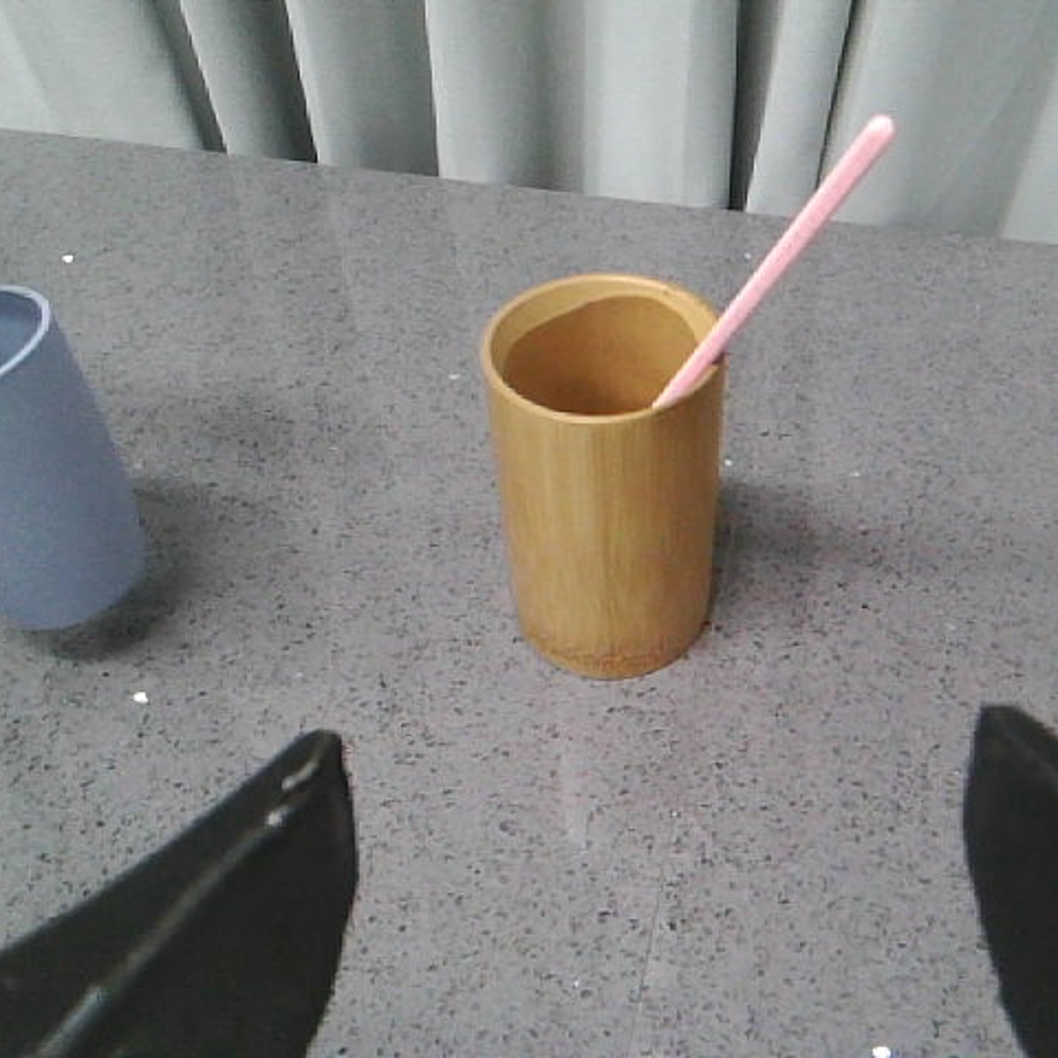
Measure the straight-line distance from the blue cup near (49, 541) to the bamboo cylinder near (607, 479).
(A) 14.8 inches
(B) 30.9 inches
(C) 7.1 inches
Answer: (C) 7.1 inches
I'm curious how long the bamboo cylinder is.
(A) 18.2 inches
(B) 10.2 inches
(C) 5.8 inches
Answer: (C) 5.8 inches
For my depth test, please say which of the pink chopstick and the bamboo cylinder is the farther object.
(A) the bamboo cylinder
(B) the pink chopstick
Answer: (A) the bamboo cylinder
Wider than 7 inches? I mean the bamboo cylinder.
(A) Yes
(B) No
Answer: (B) No
